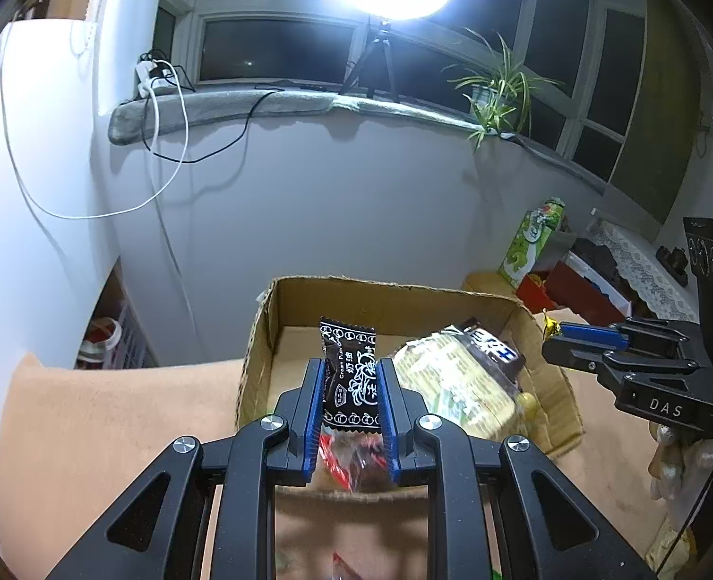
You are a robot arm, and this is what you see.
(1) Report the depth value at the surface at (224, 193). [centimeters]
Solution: Depth: 50.8 cm.
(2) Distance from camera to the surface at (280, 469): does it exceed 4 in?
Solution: No.
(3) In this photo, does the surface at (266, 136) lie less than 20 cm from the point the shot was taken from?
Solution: No.
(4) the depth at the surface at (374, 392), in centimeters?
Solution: It's roughly 11.9 cm from the lens.
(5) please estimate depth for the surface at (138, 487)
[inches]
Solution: Estimated at 1.7 in.
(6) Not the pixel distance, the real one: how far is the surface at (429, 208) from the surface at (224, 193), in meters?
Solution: The distance is about 0.467 m.
